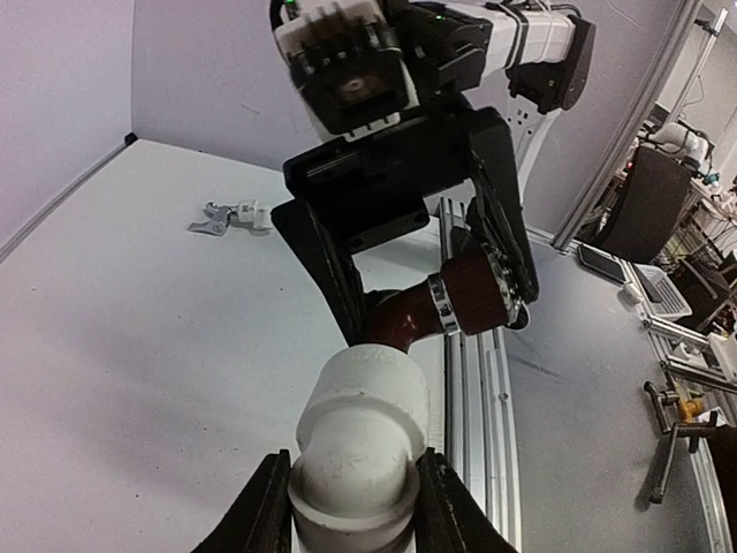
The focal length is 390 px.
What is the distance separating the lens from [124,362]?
0.409m

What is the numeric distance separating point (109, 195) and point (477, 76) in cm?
65.1

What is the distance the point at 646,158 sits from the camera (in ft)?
3.614

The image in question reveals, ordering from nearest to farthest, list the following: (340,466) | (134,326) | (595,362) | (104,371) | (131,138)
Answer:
(340,466), (104,371), (134,326), (595,362), (131,138)

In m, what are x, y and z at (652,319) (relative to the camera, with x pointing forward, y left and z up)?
(0.722, -0.674, -0.114)

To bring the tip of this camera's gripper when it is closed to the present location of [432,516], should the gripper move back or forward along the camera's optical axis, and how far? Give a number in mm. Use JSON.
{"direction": "back", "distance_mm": 29}

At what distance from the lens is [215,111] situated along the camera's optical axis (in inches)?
29.42

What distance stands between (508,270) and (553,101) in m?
0.369

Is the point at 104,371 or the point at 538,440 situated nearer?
the point at 104,371

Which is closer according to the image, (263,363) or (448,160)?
(448,160)

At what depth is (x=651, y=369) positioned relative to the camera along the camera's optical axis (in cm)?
62.8

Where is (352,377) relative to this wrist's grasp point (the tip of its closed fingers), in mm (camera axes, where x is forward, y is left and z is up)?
(7, 2, 24)

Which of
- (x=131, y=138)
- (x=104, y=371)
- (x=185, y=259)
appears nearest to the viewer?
(x=104, y=371)

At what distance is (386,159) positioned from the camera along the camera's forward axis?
0.180 metres

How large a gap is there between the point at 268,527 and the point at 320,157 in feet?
0.542

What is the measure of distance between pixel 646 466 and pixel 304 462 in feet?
2.174

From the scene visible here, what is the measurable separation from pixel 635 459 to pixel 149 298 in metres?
0.771

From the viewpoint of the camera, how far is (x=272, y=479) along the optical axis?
0.254 feet

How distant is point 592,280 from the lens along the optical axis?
0.799 meters

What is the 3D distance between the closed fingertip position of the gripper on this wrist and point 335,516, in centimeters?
1.9

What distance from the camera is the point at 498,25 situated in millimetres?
254

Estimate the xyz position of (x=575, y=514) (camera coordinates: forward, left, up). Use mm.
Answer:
(389, -282, -318)

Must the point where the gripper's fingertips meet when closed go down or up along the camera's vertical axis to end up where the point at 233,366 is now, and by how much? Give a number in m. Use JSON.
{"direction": "down", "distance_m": 0.066}

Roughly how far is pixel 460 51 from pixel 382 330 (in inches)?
7.51

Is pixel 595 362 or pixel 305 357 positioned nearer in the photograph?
pixel 305 357

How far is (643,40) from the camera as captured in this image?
0.522m

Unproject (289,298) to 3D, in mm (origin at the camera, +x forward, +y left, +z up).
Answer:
(555, 99, -42)
